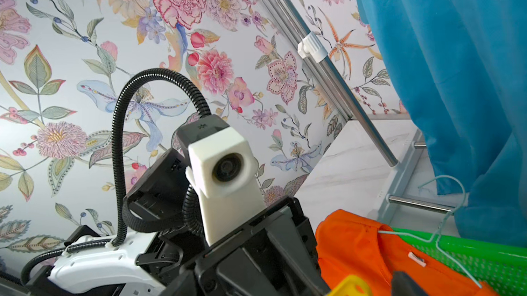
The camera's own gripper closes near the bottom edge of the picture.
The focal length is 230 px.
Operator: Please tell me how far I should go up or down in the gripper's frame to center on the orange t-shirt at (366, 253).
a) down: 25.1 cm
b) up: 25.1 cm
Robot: a
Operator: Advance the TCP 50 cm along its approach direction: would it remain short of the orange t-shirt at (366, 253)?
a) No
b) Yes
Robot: a
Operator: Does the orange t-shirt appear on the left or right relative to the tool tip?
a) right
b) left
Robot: a
